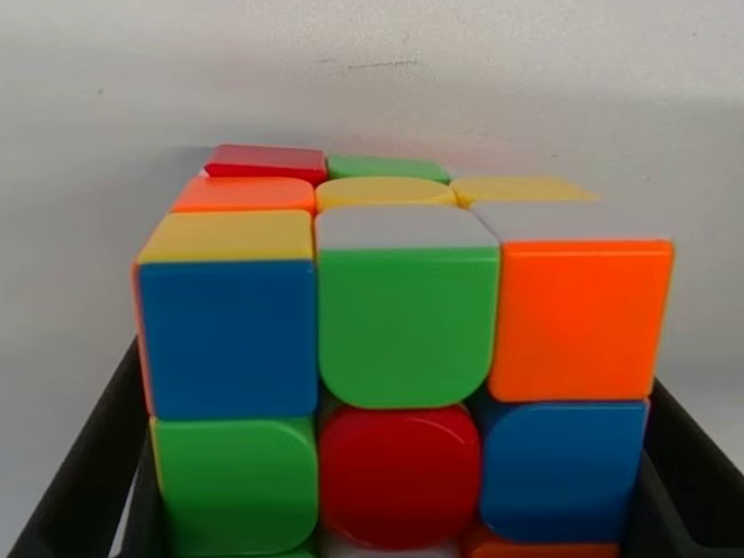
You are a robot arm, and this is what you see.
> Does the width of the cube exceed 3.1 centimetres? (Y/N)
N
